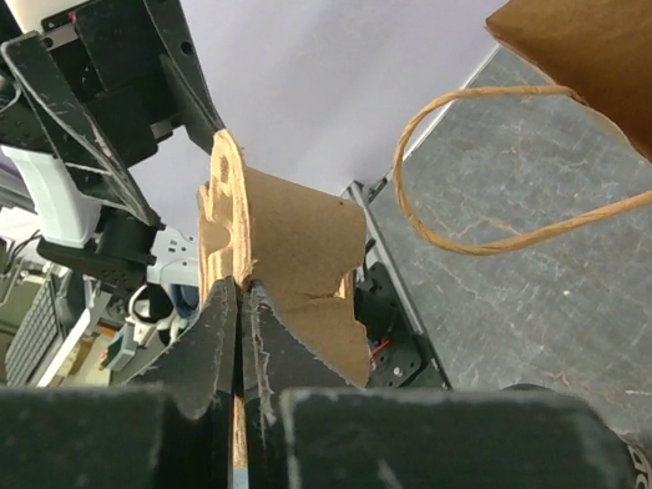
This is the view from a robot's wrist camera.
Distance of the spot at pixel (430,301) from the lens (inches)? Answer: About 28 in.
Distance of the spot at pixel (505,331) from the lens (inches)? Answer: About 24 in.
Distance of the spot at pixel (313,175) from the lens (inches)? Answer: About 38 in.
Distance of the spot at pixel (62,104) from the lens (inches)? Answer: About 11 in.
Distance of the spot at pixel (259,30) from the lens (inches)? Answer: About 31 in.
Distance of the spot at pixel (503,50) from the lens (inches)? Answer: About 31 in.
